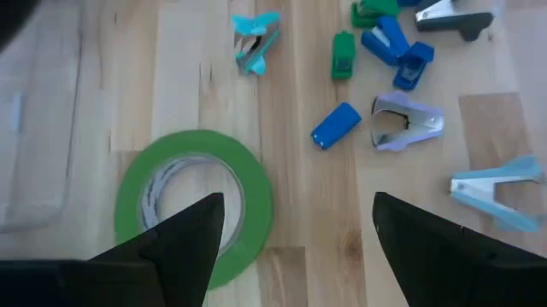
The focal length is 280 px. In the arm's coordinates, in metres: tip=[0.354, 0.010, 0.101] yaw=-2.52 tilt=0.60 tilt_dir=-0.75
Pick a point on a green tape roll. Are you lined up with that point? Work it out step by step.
Green tape roll: at (186, 147)
Spot straight below the gripper: (307, 213)
Offset right in the image ~ -0.092 m
Offset up in the image ~ 0.050 m
Image right, in the arm's axes = (cos(yaw), sin(yaw)) = (cos(-2.52), sin(-2.52)) = (-0.813, -0.582)
Image up, in the arm's axes = (-sin(yaw), cos(yaw)) = (0.582, -0.813)
Move = offset right * image right + offset up * image up = -0.092 * (-0.813, -0.582) + 0.050 * (0.582, -0.813) = (0.104, 0.013) m
Goal = tip + move = (0.354, 0.010) + (0.104, 0.013) = (0.458, 0.023) m
Distance to move = sqrt(0.104**2 + 0.013**2) = 0.105 m
Lined up (within 0.02 m)? 0.105 >= 0.02, so no
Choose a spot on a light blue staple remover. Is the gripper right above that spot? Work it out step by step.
Light blue staple remover: at (473, 183)
Spot straight below the gripper: (307, 213)
Offset right in the image ~ 0.120 m
Offset up in the image ~ 0.020 m
Image right, in the arm's axes = (cos(yaw), sin(yaw)) = (cos(-2.52), sin(-2.52)) = (-0.813, -0.582)
Image up, in the arm's axes = (-sin(yaw), cos(yaw)) = (0.582, -0.813)
Move = offset right * image right + offset up * image up = 0.120 * (-0.813, -0.582) + 0.020 * (0.582, -0.813) = (-0.086, -0.086) m
Goal = tip + move = (0.354, 0.010) + (-0.086, -0.086) = (0.268, -0.076) m
Distance to move = sqrt((-0.086)**2 + (-0.086)**2) = 0.122 m
Lined up (within 0.02 m)? 0.122 >= 0.02, so no
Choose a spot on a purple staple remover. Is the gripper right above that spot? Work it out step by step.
Purple staple remover: at (424, 118)
Spot straight below the gripper: (307, 213)
Offset right in the image ~ 0.091 m
Offset up in the image ~ 0.071 m
Image right, in the arm's axes = (cos(yaw), sin(yaw)) = (cos(-2.52), sin(-2.52)) = (-0.813, -0.582)
Image up, in the arm's axes = (-sin(yaw), cos(yaw)) = (0.582, -0.813)
Move = offset right * image right + offset up * image up = 0.091 * (-0.813, -0.582) + 0.071 * (0.582, -0.813) = (-0.033, -0.111) m
Goal = tip + move = (0.354, 0.010) + (-0.033, -0.111) = (0.321, -0.101) m
Distance to move = sqrt((-0.033)**2 + (-0.111)**2) = 0.116 m
Lined up (within 0.02 m)? 0.116 >= 0.02, so no
